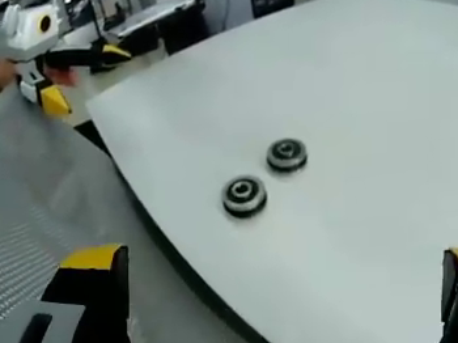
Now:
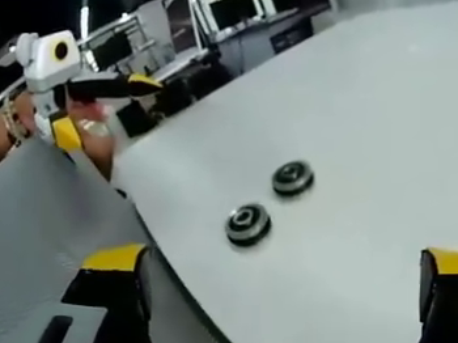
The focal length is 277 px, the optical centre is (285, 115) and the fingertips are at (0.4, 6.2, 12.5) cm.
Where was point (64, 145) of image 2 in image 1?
[51, 112]
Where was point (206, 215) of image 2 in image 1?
[194, 179]
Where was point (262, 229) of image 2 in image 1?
[259, 204]
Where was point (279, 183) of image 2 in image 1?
[274, 158]
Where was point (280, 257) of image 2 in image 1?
[277, 232]
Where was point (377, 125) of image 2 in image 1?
[368, 115]
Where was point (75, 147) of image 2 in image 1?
[62, 112]
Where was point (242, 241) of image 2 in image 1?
[238, 213]
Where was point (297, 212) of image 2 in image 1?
[293, 191]
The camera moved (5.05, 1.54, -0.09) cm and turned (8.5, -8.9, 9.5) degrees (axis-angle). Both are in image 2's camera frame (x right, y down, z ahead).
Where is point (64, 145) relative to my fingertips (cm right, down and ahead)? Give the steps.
Match in image 1: (51, 112)
Lens distortion: too large to triangulate
Depth by eye ≈ 21.7 cm
Right of the camera ≈ -22.8 cm
Down from the camera ≈ 3.2 cm
Offset = (right, down, depth) − fingertips = (-22.8, 3.2, 21.7) − (0.4, 6.2, 12.5) = (-23.2, -3.0, 9.2) cm
Would the fingertips close on that exact spot? no
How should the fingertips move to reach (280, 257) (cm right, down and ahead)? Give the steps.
Match in image 1: (277, 232)
Lens distortion: large, but it mostly cancels out here
With the camera's turn undone = (277, 232) rotated by (-8.5, 8.9, -9.5) degrees = (346, 282)
Disparity in x = 346 − 280 = 66 px
Pixels from centre = 346 − 285 = 61 px
Depth = (focal length × move right − pixels from centre × move ahead) ÷ disparity = (277 × 5.05 − 61 × (-0.09)) ÷ 66 = (1398.85 − (-5.49)) ÷ 66 = 1404.34 ÷ 66 = 21.3 cm
Right of the camera ≈ -0.4 cm
Down from the camera ≈ 12.0 cm
Offset = (right, down, depth) − fingertips = (-0.4, 12.0, 21.3) − (0.4, 6.2, 12.5) = (-0.8, 5.8, 8.8) cm
Would the fingertips close on that exact spot? no
